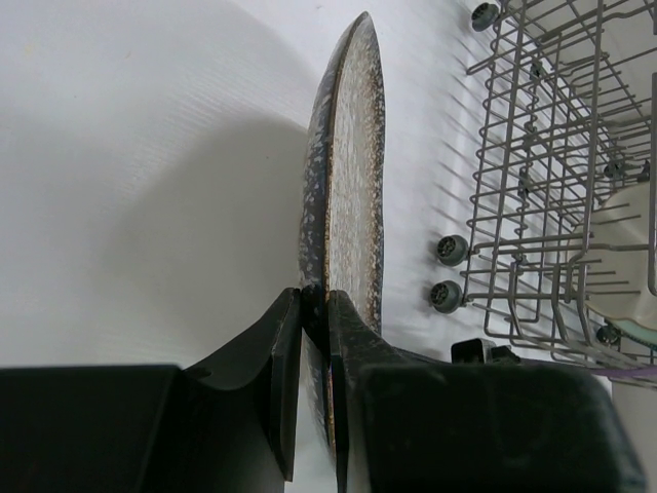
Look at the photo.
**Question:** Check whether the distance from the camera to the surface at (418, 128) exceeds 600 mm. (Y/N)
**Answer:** N

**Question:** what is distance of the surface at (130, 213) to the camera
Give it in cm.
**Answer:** Around 25.9 cm.

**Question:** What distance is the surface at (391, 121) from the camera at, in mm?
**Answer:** That's 427 mm.

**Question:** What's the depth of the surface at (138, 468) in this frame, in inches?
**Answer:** 1.3 in or so.

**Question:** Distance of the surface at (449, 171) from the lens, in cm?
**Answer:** 48.3 cm.

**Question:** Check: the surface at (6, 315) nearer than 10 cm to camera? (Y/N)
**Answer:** N

